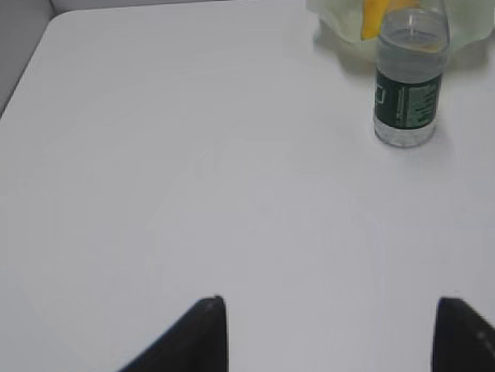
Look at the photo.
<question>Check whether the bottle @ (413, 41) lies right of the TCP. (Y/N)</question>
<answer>Y</answer>
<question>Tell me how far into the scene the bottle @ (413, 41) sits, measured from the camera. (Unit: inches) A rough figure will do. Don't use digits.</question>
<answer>sixteen inches</answer>
